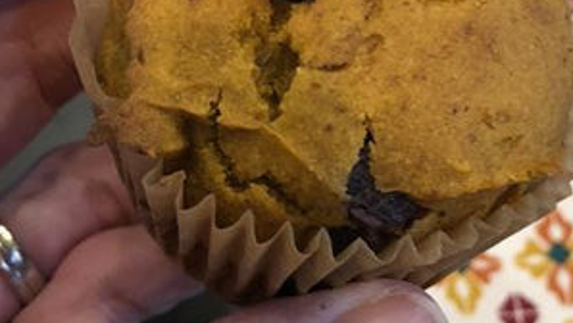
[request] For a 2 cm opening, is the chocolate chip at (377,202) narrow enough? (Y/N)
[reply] Y
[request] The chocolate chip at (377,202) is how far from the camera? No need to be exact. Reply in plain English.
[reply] 22 cm.
